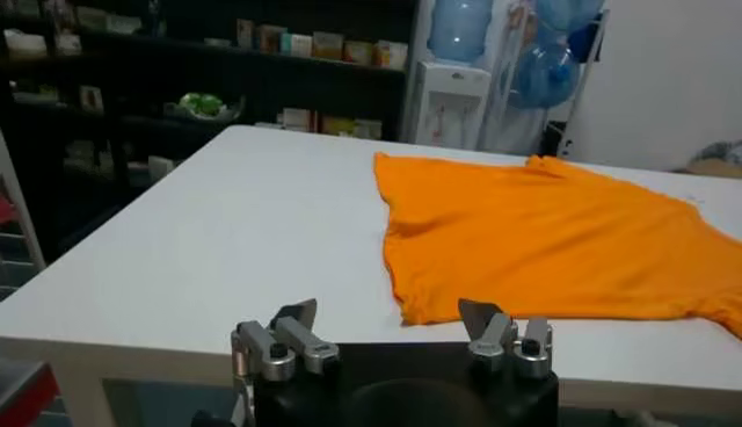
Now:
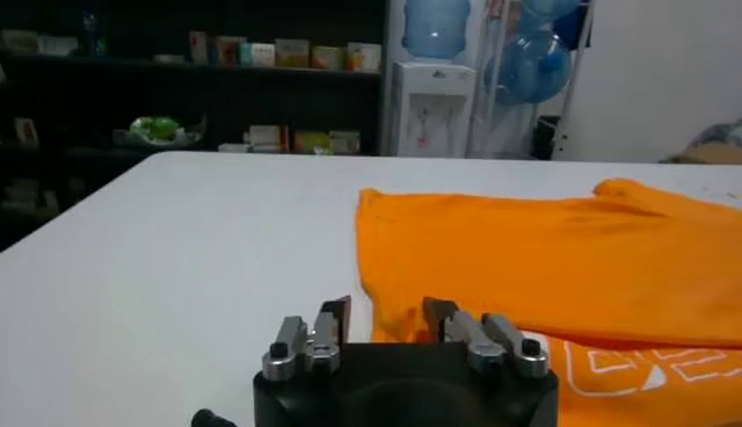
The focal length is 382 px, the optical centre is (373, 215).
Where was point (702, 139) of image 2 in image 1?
[702, 156]
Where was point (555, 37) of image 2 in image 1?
[567, 51]
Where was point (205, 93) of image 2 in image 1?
[246, 76]
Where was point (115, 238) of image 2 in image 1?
[223, 178]
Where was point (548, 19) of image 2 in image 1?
[562, 33]
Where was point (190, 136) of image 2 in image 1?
[230, 113]
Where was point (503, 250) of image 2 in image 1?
[474, 209]
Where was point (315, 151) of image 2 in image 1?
[341, 135]
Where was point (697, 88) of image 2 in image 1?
[702, 106]
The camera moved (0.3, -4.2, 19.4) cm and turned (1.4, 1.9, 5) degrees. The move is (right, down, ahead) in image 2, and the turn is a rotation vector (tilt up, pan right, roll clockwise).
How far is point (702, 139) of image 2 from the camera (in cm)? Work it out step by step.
In image 1: (702, 156)
Lens distortion: small
With the camera's turn undone = (702, 156) rotated by (-1.4, -1.9, -5) degrees = (674, 140)
Disparity in x = 674 - 702 = -28 px
Pixels from centre = 674 - 373 = 301 px
Depth = (focal length * move right - pixels from centre * move ahead) / disparity = (382 * 0.3 - 301 * 19.4) / (-28) = (114.6 - 5839.4) / (-28) = -5724.8 / (-28) = 204.5 cm
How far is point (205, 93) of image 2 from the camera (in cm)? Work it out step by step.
In image 1: (246, 76)
Lens distortion: small
With the camera's turn undone = (246, 76) rotated by (-1.4, -1.9, -5) degrees = (222, 97)
Disparity in x = 222 - 205 = 17 px
Pixels from centre = 222 - 373 = -151 px
Depth = (focal length * move right - pixels from centre * move ahead) / disparity = (382 * 0.3 - (-151) * 19.4) / 17 = (114.6 - (-2929.4)) / 17 = 3044 / 17 = 179.1 cm
